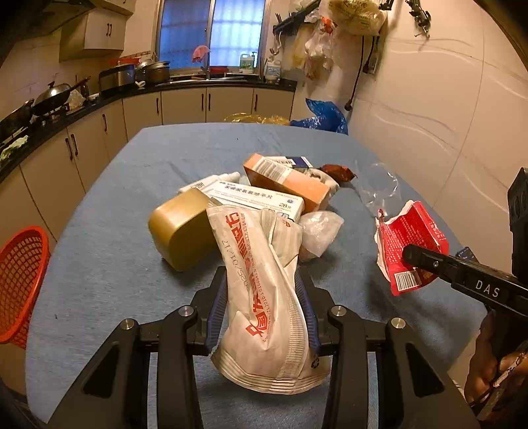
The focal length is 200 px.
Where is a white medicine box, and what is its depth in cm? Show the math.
Position in the image: (257, 200)
Opposite edges: (207, 187), (303, 210)
Size in the image = sqrt((303 - 207)**2 + (210 - 187)**2) = 99 px
True size ~ 10.7 cm
Distance = focal length * true size / size in the image = 200 * 10.7 / 99 = 21.6 cm
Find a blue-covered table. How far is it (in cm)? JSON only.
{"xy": [99, 264], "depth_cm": 16.4}
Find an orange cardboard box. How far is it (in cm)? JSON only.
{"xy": [287, 181], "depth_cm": 21.5}
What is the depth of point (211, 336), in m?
0.071
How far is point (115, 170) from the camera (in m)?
0.307
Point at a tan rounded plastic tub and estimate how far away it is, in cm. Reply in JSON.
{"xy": [181, 231], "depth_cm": 14.9}
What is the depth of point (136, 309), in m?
0.142
